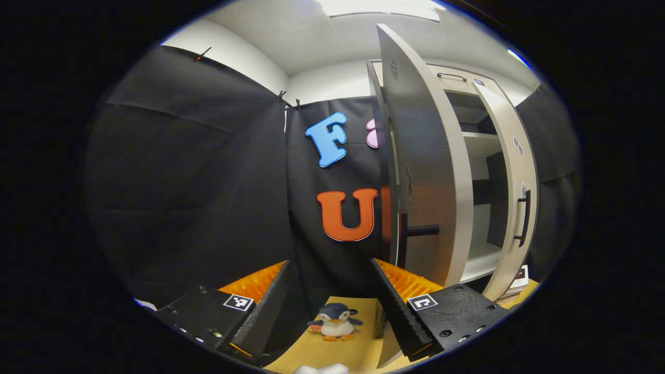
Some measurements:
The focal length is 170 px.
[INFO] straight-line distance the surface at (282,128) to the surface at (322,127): 25 centimeters.
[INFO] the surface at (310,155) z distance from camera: 96 centimeters.
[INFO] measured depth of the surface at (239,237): 60 centimeters.
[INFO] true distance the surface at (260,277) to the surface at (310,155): 91 centimeters.
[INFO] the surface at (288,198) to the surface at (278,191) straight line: 11 centimeters.
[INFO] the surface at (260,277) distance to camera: 11 centimeters.
